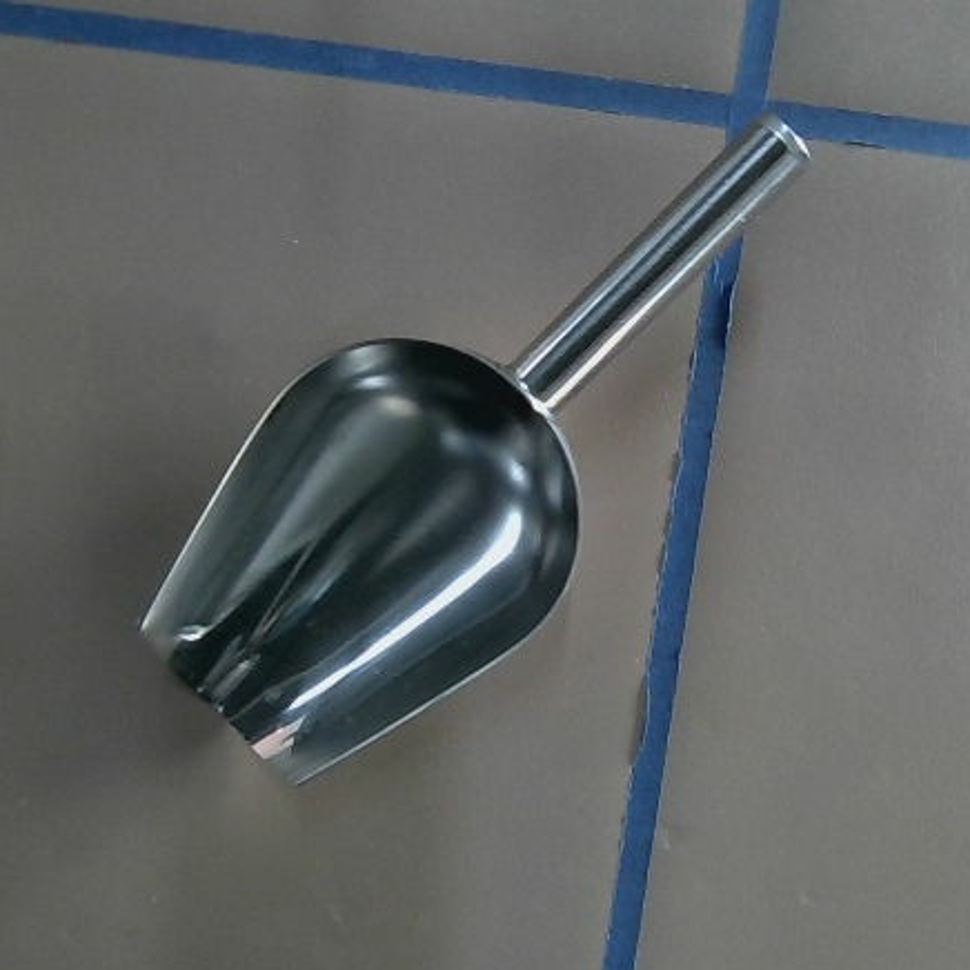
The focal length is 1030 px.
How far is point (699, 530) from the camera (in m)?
0.326
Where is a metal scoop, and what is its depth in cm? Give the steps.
Position in the image: (381, 543)
Edge pixels: (215, 704), (789, 130)
Apparent size = sqrt((789 - 215)^2 + (704 - 130)^2) = 812 px
Real size: about 23.7 cm
Distance from the camera = focal length * real size / apparent size = 1030 * 23.7 / 812 = 30.1 cm
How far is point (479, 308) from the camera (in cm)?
32.2
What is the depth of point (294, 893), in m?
0.337
